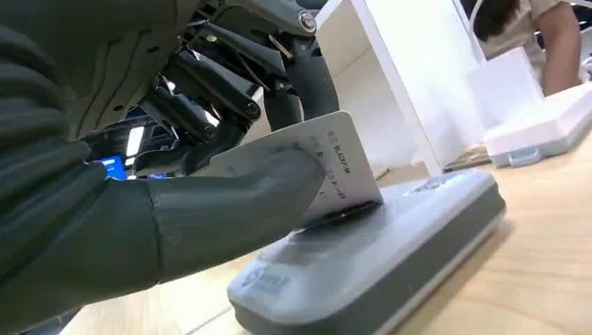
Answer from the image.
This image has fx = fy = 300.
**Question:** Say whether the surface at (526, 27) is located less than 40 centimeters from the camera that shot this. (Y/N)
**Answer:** N

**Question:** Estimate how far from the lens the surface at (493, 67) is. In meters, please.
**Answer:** Depth: 0.314 meters.

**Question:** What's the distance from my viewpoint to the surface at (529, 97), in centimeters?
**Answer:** Close to 29.6 centimeters.

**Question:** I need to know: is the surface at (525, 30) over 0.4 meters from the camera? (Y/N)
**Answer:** Y

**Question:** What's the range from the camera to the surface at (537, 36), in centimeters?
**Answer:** I'd say 74.0 centimeters.

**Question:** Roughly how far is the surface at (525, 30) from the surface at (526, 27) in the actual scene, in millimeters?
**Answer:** My estimate is 6 millimeters.

